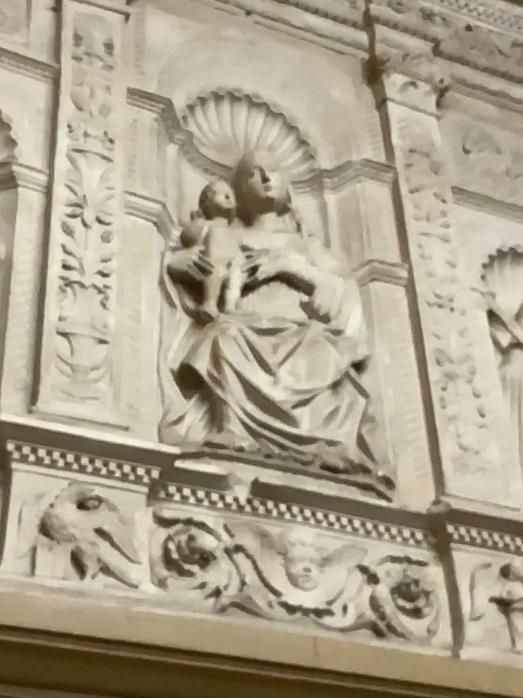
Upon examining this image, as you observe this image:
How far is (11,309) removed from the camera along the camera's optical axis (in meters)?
2.08

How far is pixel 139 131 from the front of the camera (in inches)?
97.0

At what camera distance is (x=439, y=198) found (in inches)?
108

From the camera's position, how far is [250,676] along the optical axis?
1684 millimetres

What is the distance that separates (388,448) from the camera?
7.31 ft

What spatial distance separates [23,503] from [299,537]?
47 centimetres

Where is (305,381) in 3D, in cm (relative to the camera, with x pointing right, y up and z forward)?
(8, -6, 224)

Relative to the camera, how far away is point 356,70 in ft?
9.64

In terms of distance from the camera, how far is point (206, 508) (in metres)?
1.94

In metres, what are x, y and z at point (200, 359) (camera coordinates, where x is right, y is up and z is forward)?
(-0.11, -0.02, 2.17)

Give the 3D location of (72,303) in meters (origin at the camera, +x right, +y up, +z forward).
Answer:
(-0.33, 0.08, 2.11)

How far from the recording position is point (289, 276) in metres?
2.40

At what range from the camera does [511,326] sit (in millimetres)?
2615
